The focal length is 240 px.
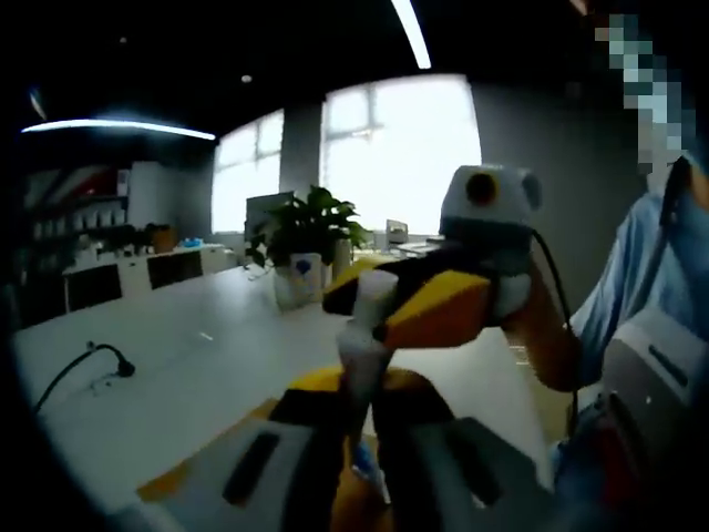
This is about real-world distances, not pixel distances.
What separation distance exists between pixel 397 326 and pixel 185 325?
22.62 inches

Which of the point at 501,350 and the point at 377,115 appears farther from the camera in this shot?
the point at 377,115

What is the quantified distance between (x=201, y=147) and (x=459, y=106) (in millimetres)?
4541

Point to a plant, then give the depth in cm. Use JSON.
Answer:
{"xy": [304, 226], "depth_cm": 75.1}

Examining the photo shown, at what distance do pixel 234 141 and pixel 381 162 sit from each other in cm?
262.9

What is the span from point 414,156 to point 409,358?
2225 mm

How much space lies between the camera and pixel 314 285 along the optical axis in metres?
0.652

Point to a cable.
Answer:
[81, 358]

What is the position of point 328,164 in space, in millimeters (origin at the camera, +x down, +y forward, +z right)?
(-1153, 2511, -386)

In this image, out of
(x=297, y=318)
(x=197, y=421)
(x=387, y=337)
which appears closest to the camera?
(x=387, y=337)

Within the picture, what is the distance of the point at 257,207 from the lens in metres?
2.558

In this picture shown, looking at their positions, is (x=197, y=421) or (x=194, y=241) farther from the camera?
(x=194, y=241)

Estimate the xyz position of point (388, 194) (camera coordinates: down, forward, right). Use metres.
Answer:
(-0.716, 2.319, 0.275)

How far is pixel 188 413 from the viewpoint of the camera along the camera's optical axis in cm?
18.3

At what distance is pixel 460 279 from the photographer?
0.082m

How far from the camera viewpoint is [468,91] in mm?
1772

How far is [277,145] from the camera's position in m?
2.722

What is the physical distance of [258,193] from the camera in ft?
9.652

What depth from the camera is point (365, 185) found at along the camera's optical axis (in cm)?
239.4
